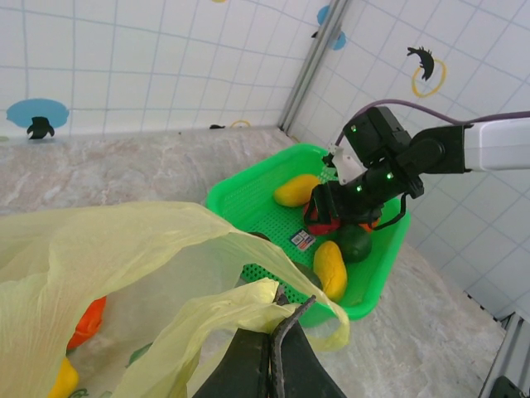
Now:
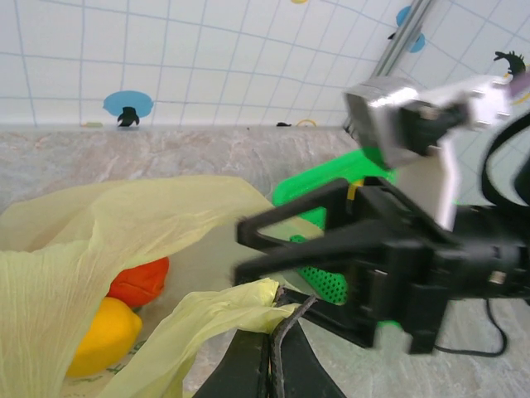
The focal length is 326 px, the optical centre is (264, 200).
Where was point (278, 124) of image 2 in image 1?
[211, 127]
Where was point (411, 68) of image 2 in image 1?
[336, 65]
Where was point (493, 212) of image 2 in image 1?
moved
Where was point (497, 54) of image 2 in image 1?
[409, 49]
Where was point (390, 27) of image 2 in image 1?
[312, 26]
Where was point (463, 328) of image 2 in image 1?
[403, 309]
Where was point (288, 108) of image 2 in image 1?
[220, 109]
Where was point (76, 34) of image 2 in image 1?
out of view
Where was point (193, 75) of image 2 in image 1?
[112, 80]
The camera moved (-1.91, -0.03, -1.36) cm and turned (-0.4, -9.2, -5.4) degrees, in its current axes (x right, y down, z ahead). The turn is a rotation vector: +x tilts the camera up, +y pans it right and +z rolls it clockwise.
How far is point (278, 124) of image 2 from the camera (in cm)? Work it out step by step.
In image 1: (211, 127)
Lens distortion: small
Corrected for the turn = (211, 127) rotated by (0.4, 9.2, 5.4) degrees = (271, 123)
Shift in x = 271 - 278 = -7 px, too small to triangulate
Estimated depth: about 85.4 cm
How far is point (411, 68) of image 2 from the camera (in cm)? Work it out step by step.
In image 1: (336, 65)
Lens distortion: small
Corrected for the turn = (336, 65) rotated by (0.4, 9.2, 5.4) degrees = (407, 65)
Shift in x = 407 - 411 = -4 px, too small to triangulate
Estimated depth: about 82.0 cm
